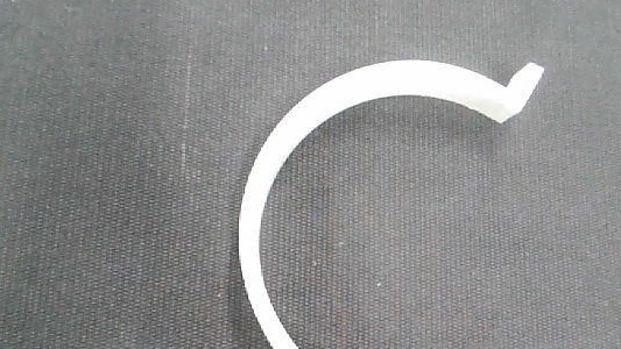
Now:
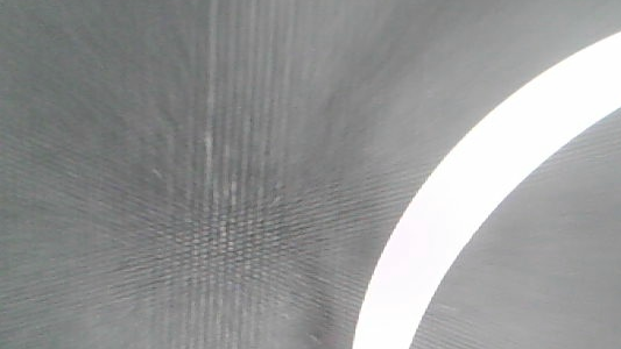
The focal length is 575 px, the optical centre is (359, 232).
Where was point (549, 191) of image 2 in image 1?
[399, 153]
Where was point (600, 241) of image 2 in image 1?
[435, 182]
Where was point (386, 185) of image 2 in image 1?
[299, 151]
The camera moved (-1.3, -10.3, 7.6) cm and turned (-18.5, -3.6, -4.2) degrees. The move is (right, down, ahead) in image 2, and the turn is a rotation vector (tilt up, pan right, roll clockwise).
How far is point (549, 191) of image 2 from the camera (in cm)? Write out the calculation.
Same point in image 1: (399, 153)
Lens distortion: small
Without the rotation = (399, 153) rotated by (18.5, 3.6, 4.2) degrees = (456, -49)
Parallax in y = -49 - 191 = -240 px
Pixels from centre = -49 - 232 = -281 px
Depth = (focal length * move down - pixels from centre * move ahead) / parallax = (575 * (-10.3) - (-281) * 7.6) / (-240) = (-5922.5 - (-2135.6)) / (-240) = -3786.9 / (-240) = 15.8 cm
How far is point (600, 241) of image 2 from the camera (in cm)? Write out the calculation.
Same point in image 1: (435, 182)
Lens distortion: small
Without the rotation = (435, 182) rotated by (18.5, 3.6, 4.2) degrees = (492, -11)
Parallax in y = -11 - 241 = -252 px
Pixels from centre = -11 - 232 = -243 px
Depth = (focal length * move down - pixels from centre * move ahead) / parallax = (575 * (-10.3) - (-243) * 7.6) / (-252) = (-5922.5 - (-1846.8)) / (-252) = -4075.7 / (-252) = 16.2 cm
